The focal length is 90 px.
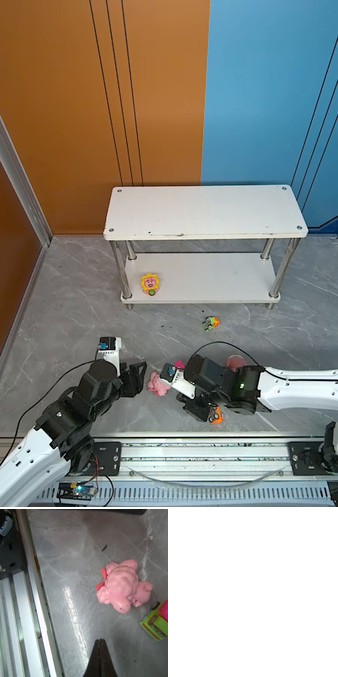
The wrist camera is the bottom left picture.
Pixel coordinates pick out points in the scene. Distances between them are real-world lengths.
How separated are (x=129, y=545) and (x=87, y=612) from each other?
0.413ft

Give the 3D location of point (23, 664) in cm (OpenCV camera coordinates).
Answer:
(-8.9, 10.2, 16.4)

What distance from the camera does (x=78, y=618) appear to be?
0.495 ft

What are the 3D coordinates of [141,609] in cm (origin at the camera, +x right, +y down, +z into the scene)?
(8.6, 2.3, 12.9)

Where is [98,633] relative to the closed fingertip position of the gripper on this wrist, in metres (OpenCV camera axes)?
(0.007, 0.008, 0.046)

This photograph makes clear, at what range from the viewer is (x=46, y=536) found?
7.47 inches

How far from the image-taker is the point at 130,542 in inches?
5.81

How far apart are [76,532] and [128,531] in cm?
9.2

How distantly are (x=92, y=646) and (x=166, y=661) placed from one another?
103 millimetres

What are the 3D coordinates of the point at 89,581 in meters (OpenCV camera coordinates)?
(0.011, -0.018, 0.156)

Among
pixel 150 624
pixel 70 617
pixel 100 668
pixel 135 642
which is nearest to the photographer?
pixel 100 668

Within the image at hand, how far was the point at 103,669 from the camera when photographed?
2.38 inches

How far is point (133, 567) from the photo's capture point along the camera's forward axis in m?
0.116

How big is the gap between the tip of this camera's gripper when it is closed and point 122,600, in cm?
5.0

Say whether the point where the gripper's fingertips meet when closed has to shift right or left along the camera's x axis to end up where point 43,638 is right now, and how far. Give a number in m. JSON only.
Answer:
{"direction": "left", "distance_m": 0.077}

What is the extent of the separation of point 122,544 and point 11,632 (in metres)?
0.229

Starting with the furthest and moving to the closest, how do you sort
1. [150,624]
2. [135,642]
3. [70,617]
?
[70,617]
[135,642]
[150,624]

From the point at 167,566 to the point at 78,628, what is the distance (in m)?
0.166

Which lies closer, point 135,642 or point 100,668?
point 100,668

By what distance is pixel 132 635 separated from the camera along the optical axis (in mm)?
127

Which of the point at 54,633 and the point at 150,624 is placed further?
the point at 54,633

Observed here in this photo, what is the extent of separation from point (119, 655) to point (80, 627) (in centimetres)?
6.6

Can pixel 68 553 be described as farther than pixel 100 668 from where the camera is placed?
Yes

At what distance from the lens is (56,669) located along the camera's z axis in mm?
151

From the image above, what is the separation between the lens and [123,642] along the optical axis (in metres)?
0.129

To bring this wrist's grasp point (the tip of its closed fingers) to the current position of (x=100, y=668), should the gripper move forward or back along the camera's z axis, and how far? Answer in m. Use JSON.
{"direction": "back", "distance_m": 0.032}

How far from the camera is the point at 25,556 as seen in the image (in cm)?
19.5
